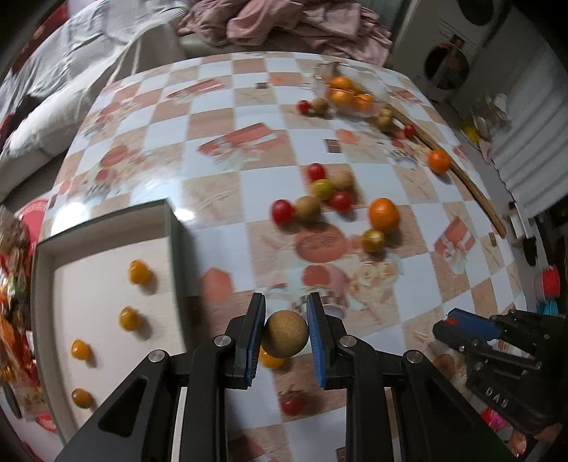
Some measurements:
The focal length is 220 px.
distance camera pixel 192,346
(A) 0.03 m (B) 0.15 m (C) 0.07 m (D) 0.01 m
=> B
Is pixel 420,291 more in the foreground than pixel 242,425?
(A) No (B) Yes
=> A
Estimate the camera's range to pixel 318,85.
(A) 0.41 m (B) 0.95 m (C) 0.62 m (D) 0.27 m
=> D
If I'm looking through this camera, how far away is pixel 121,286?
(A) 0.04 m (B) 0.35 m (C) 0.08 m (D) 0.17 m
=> D
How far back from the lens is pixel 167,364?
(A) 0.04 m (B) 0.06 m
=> B
